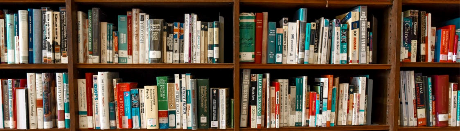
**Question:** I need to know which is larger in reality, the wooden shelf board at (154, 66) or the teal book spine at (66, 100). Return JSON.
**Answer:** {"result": "wooden shelf board"}

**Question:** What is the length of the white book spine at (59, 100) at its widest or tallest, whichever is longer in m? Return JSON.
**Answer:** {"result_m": 0.26}

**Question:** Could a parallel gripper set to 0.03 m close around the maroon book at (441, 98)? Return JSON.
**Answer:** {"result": false}

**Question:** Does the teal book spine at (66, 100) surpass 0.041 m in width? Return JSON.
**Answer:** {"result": false}

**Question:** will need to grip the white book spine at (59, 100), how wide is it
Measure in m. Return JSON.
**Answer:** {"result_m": 0.03}

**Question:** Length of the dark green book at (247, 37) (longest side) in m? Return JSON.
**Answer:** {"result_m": 0.23}

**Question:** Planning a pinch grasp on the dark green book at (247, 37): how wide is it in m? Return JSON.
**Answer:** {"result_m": 0.07}

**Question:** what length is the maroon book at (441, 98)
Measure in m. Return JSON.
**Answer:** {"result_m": 0.26}

